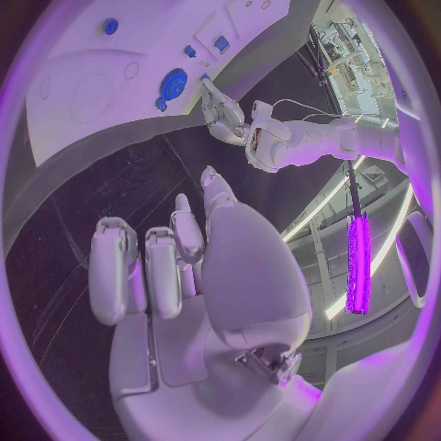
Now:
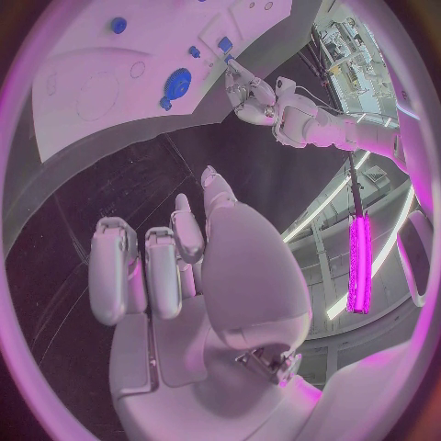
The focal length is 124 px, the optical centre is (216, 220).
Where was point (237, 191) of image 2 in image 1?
[236, 191]
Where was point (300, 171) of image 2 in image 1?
[298, 171]
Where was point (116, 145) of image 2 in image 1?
[111, 147]
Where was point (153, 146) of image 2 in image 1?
[151, 147]
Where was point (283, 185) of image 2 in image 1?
[281, 185]
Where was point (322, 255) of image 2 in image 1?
[321, 255]
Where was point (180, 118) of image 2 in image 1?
[177, 119]
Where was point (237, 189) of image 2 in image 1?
[236, 189]
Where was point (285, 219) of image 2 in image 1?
[284, 218]
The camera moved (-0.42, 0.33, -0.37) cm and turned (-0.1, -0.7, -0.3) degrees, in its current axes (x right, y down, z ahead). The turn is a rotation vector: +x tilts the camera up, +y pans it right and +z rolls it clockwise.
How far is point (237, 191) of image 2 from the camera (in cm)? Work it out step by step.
Match in image 1: (236, 191)
Lens distortion: too large to triangulate
Depth by eye ≈ 109.1 cm
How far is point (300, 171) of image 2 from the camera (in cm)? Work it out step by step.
Match in image 1: (298, 171)
Lens distortion: too large to triangulate
Depth by eye ≈ 101.7 cm
